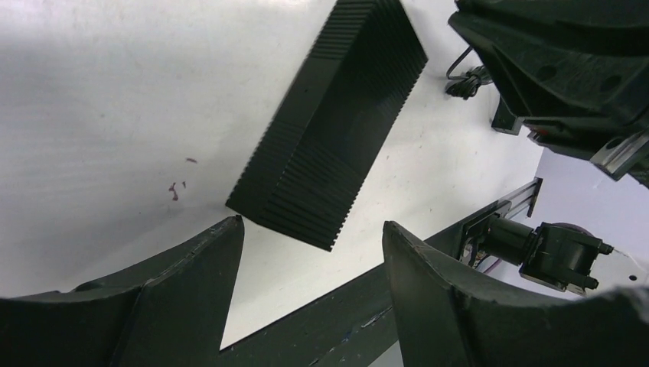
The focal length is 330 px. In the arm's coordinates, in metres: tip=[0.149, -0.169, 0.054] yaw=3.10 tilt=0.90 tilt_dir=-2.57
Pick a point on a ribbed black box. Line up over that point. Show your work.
Ribbed black box: at (294, 194)
Spot straight below the gripper: (282, 210)
Gap right in the picture: about 0.008 m
Gap up in the picture: about 0.006 m
Picture right, in the arm's axes = (cos(yaw), sin(yaw)) = (cos(3.10), sin(3.10)) = (-0.999, 0.042)
Picture up, in the arm's axes = (-sin(yaw), cos(yaw)) = (-0.042, -0.999)
Move = gap right * picture right + gap up * picture up = 0.008 * (-0.999, 0.042) + 0.006 * (-0.042, -0.999) = (-0.008, -0.006) m
Target = tip + move = (0.149, -0.169) + (-0.008, -0.006) = (0.141, -0.175) m
Distance to move = sqrt((-0.008)^2 + (-0.006)^2) = 0.010 m
Lined up already (within 0.02 m)? 0.010 < 0.02, so yes
